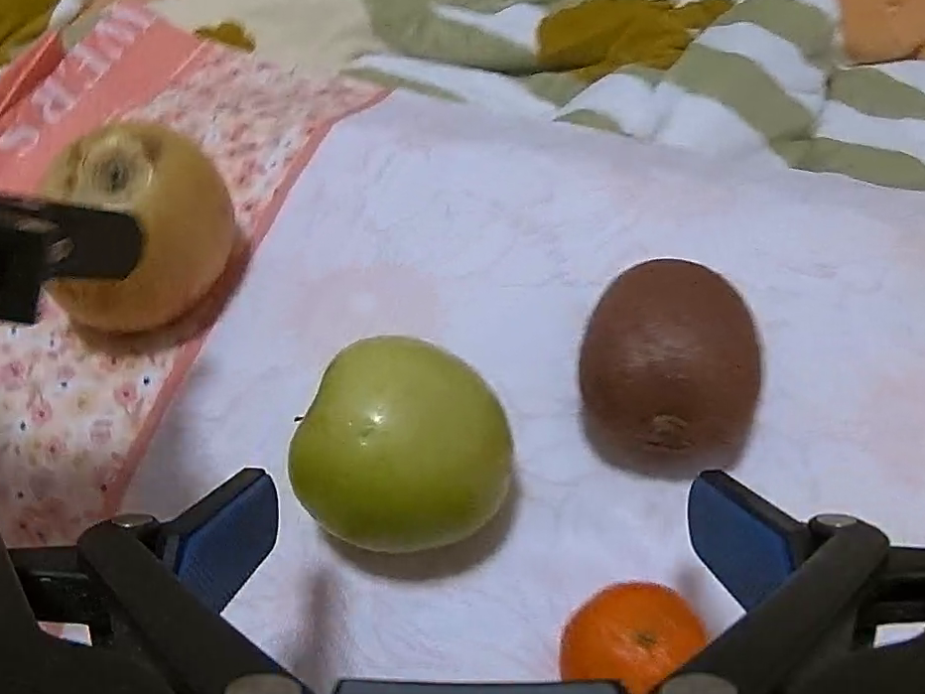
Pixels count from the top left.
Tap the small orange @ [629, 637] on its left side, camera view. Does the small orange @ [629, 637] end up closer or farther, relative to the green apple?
farther
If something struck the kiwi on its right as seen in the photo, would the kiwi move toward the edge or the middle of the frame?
the middle
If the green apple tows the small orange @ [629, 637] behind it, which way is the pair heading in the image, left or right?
left
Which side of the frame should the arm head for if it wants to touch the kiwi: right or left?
right
